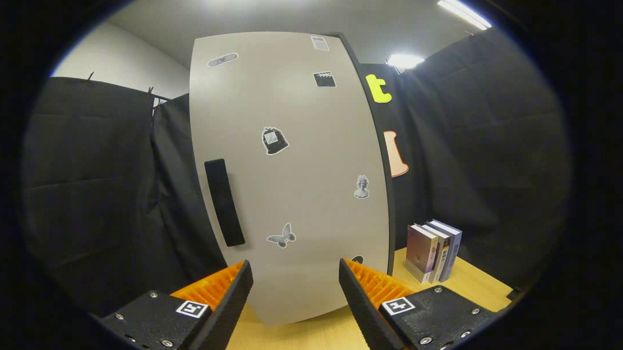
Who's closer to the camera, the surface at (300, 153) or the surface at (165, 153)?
the surface at (300, 153)
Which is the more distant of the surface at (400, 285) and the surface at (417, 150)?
the surface at (417, 150)
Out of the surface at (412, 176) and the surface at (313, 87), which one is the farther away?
the surface at (412, 176)
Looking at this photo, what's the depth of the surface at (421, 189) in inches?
37.0in
